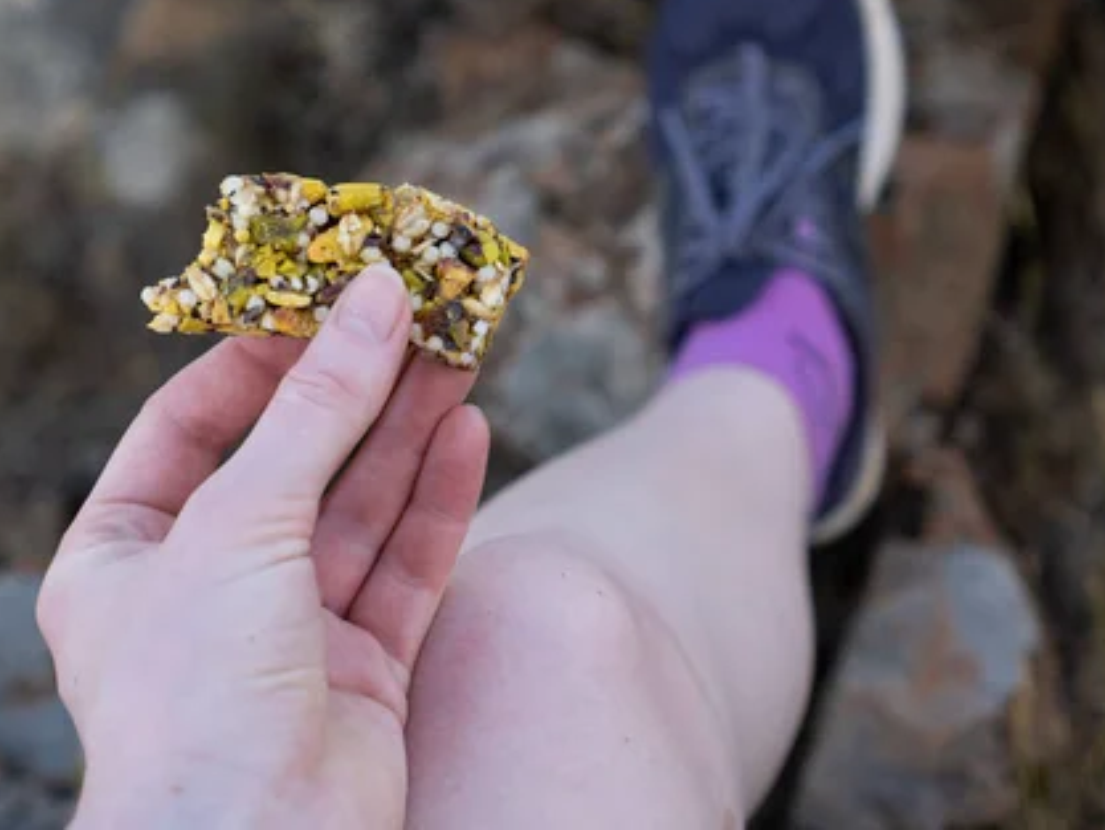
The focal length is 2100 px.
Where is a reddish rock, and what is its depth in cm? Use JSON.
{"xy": [936, 266], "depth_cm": 74.9}
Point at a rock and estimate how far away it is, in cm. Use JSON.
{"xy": [573, 253], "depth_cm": 74.9}
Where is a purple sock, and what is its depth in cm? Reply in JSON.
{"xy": [788, 356], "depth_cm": 72.0}
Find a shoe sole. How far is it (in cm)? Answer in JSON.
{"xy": [870, 139], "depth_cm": 76.8}
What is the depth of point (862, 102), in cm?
77.1
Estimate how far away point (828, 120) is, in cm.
77.9
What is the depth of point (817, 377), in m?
0.72
